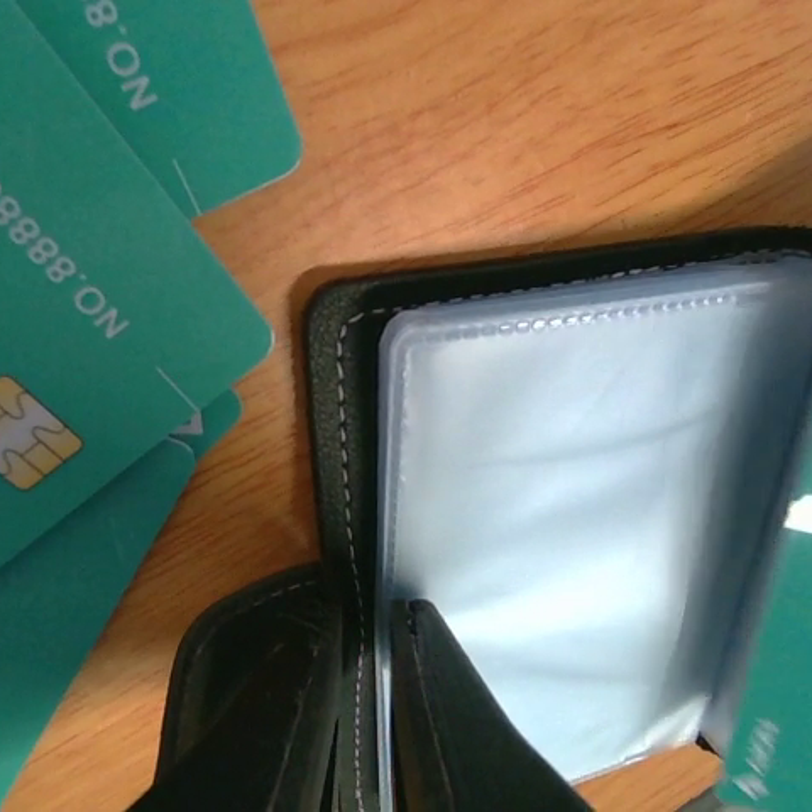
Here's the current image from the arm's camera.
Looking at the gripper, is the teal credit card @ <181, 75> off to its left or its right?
My answer: left.
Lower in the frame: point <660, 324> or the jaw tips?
The jaw tips are lower in the frame.
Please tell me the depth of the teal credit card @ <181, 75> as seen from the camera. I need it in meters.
Somewhere near 0.062 metres.
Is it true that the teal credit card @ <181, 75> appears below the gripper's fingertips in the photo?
No.
